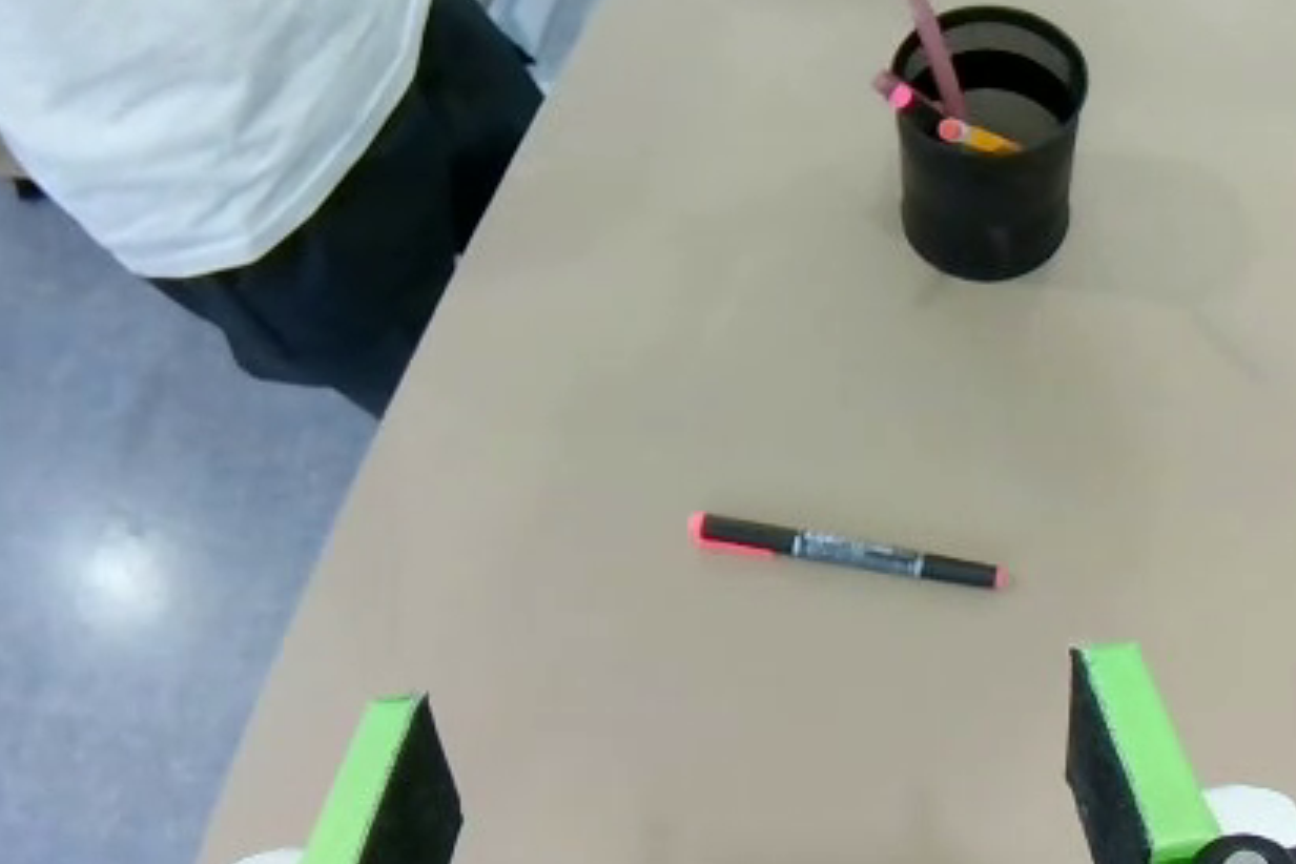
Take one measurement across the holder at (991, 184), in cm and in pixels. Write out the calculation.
Real size ≈ 12.6 cm
Edge pixels: (968, 279), (1004, 7)
Apparent size = sqrt((1004 - 968)^2 + (279 - 7)^2) = 274 px
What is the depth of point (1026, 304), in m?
0.521
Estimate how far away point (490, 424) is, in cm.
54.1
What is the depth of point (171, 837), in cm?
145.1
